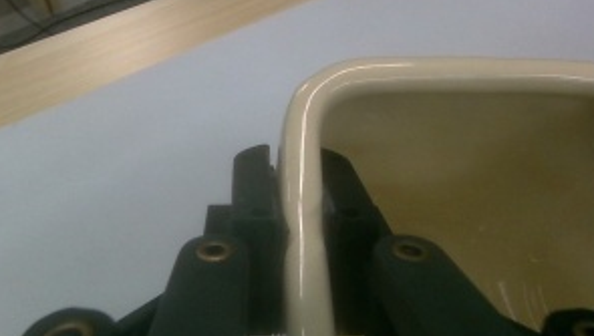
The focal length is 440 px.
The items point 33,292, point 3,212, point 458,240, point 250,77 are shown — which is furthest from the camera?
point 250,77

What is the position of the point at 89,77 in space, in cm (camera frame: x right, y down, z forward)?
(-16.3, -7.1, 32.5)

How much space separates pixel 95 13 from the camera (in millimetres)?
1326

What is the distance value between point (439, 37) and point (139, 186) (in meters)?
0.276

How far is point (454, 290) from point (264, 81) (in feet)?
0.889

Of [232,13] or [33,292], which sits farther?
[232,13]

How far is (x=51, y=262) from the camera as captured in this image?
0.709 feet

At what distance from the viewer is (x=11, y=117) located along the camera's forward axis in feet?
0.956

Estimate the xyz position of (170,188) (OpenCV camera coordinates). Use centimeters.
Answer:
(-7.6, 1.2, 25.4)

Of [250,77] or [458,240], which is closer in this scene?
[458,240]

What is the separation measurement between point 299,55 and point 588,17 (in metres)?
0.285

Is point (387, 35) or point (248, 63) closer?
point (248, 63)

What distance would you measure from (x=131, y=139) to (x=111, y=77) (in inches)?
3.49

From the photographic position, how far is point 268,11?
1.336 ft

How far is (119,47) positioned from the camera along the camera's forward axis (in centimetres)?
34.9

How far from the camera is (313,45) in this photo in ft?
1.147

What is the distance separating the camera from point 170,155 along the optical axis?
267mm

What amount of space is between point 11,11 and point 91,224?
55.28 inches

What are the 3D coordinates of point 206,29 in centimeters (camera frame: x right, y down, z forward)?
(-8.1, -12.4, 37.9)

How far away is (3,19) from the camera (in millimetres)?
1242

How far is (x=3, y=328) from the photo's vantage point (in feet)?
0.638

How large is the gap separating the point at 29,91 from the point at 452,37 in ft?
1.130

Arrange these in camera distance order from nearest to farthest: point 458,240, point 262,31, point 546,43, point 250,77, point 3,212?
point 458,240
point 3,212
point 250,77
point 262,31
point 546,43
